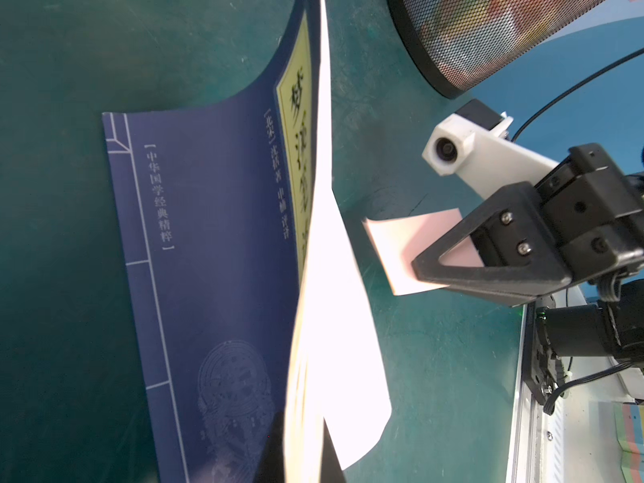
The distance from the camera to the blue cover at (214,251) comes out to 13 cm.
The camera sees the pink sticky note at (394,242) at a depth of 19 cm.
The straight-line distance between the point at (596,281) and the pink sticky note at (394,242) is 12 cm.
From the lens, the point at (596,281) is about 17 cm away.
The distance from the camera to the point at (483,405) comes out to 26 cm.
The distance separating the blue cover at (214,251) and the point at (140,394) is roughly 6 cm.
